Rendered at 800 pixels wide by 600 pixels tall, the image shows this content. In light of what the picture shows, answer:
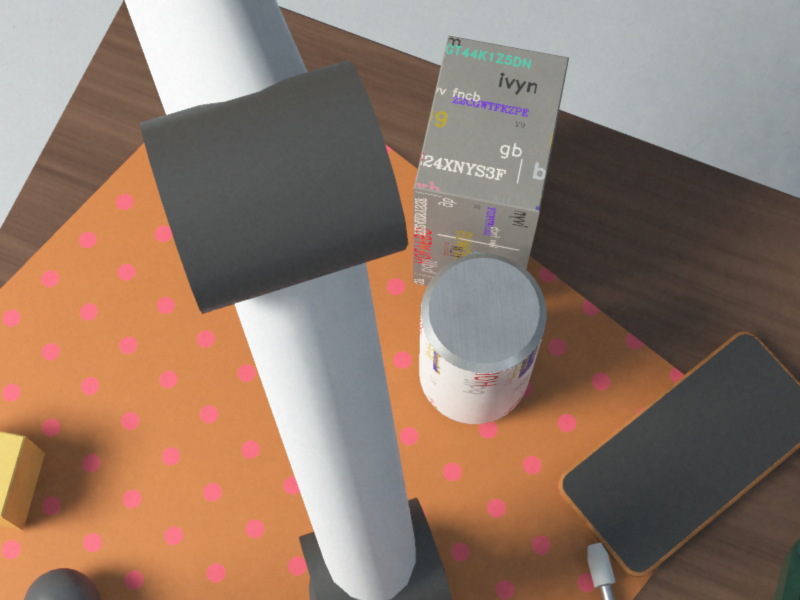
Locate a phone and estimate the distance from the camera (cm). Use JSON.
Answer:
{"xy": [687, 454], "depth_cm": 83.4}

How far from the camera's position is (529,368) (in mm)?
777

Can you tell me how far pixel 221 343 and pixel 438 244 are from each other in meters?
0.155

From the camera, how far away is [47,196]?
2.948ft

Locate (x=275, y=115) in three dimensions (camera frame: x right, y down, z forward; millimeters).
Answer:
(-35, -51, 396)

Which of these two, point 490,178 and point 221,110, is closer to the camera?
point 221,110

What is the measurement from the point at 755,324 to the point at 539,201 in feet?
0.693

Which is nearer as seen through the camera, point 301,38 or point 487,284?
point 487,284

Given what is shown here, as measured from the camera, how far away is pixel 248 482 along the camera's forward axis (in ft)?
2.751

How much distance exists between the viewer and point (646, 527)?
2.692 feet

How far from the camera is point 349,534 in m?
0.612

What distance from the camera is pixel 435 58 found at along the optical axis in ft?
5.768

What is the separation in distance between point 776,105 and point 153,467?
113.0 centimetres

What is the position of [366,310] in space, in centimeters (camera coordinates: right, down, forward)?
(-1.1, 0.3, 47.1)

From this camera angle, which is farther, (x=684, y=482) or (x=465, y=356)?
(x=684, y=482)

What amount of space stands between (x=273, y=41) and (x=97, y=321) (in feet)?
1.567

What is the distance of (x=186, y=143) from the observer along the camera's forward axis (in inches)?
15.50

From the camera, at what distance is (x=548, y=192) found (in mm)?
897
